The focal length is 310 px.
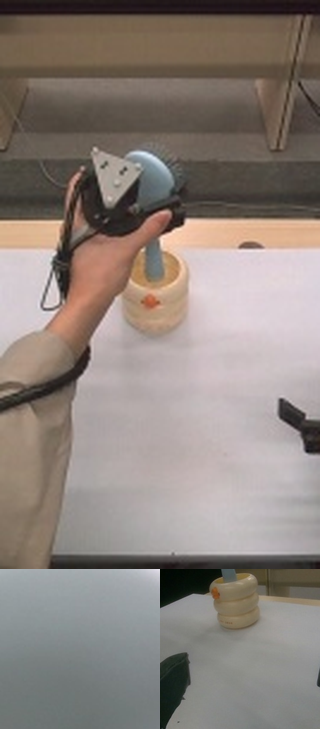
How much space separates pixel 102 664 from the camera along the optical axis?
69 millimetres

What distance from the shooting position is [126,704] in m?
0.072

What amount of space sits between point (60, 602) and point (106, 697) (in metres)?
0.023

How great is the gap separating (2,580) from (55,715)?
0.032 m

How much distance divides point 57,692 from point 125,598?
0.083 feet

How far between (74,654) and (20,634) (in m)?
0.012

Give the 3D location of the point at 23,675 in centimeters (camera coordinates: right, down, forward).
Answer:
(-1.2, 0.6, 6.7)

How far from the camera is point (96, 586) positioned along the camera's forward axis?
0.068 meters

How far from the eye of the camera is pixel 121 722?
72 millimetres

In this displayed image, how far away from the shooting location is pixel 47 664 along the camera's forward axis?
0.067 metres

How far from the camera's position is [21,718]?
0.225 ft

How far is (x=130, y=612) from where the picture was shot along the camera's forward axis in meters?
0.070

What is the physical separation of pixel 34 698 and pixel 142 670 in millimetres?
24

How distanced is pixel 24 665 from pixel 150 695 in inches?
1.13

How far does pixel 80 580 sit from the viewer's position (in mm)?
67

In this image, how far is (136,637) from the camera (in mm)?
70

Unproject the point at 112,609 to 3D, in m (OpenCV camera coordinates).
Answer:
(0.007, -0.009, 0.068)

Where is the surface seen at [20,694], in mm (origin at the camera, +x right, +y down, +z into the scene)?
(-13, 10, 67)
